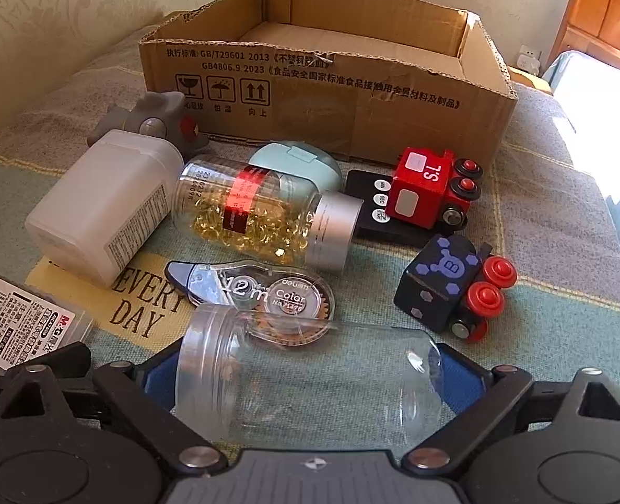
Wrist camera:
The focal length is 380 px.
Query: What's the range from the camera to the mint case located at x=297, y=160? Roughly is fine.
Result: About 0.23 meters.
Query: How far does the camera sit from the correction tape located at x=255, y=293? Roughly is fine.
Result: About 0.18 meters.
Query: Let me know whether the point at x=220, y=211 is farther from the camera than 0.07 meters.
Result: Yes.
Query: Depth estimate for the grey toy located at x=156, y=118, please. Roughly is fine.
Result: About 0.22 meters.
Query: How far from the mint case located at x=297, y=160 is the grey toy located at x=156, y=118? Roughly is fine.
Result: About 0.09 meters.
